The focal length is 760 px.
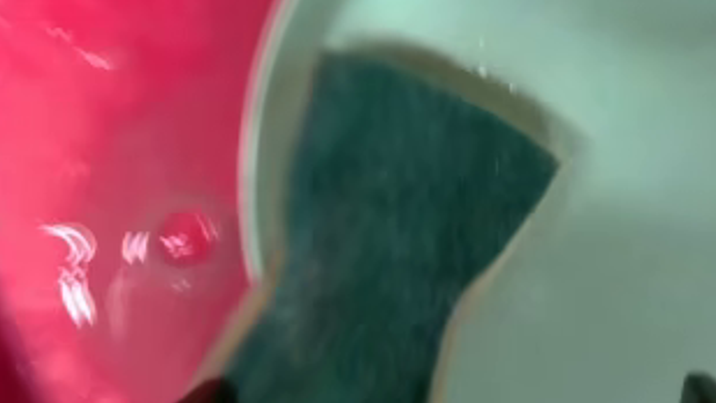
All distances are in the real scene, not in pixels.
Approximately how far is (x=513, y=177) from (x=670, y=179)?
4.2 cm

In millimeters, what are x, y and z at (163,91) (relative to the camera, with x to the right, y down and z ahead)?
(-42, -24, 170)

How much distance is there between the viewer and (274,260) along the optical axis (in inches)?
6.40

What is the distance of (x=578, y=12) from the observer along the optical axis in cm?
16.3

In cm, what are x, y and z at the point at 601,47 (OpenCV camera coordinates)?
(5.6, -3.5, 16.5)

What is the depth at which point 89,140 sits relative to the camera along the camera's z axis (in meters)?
0.169

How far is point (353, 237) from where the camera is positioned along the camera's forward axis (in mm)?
157

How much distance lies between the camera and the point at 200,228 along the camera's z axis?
0.572ft

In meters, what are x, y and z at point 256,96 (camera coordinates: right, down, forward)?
(-0.022, -0.024, 0.170)

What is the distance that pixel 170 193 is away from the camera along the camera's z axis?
0.566ft

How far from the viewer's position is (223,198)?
0.572 feet

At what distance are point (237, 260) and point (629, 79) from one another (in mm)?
99

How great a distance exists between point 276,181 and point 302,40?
3.1 centimetres

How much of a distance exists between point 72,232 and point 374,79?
72 mm

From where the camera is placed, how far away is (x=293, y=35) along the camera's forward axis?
166 mm

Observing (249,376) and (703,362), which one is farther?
(703,362)

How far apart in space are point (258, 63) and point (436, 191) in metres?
0.049

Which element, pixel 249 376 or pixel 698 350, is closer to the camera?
pixel 249 376

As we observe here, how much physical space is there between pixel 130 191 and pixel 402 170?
0.060 meters

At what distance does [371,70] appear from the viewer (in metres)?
0.161
